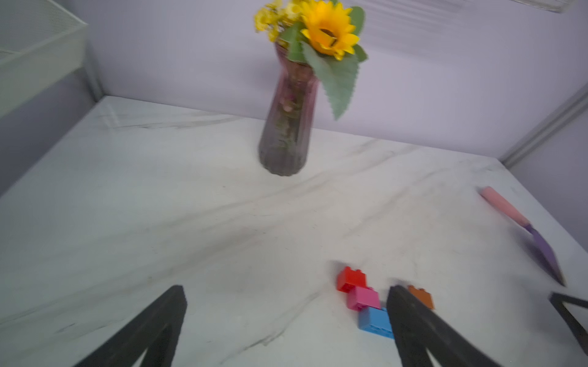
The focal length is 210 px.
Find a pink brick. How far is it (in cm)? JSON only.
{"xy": [362, 297], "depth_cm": 27.9}
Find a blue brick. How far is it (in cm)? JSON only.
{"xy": [372, 320], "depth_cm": 26.4}
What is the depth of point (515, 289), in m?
0.364
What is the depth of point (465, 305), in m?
0.326
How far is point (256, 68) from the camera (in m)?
0.482
